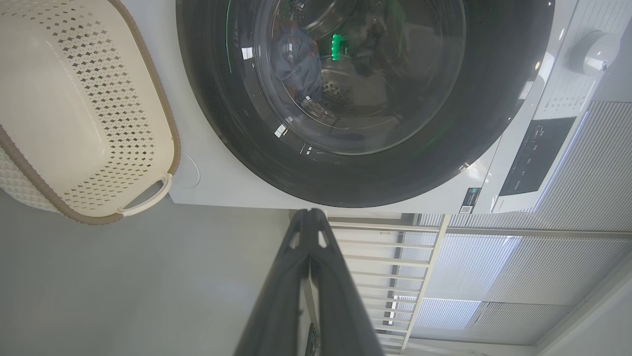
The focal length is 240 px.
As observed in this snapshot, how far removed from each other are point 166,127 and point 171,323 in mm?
495

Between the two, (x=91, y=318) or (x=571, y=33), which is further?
(x=91, y=318)

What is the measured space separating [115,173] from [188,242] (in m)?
0.330

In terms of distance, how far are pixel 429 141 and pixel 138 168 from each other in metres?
0.497

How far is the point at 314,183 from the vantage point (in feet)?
1.411

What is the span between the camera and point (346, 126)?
1.468ft

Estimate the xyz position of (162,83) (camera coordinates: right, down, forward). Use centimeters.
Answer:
(-26.9, -15.7, 41.3)

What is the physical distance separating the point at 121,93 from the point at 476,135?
0.575m

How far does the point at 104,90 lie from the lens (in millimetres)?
399

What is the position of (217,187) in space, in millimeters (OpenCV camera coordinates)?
(-218, 31, 533)

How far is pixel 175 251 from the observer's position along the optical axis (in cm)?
61.7

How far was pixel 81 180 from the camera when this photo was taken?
0.383m

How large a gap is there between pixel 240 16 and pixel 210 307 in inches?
32.24

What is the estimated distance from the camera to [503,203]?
17.52 inches

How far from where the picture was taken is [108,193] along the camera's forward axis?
36.1 centimetres

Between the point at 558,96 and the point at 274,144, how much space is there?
1.423ft

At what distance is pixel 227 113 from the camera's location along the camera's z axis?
1.262ft

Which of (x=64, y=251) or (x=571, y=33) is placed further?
(x=64, y=251)

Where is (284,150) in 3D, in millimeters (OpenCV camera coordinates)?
(-55, -40, 418)

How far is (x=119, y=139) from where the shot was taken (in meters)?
0.433
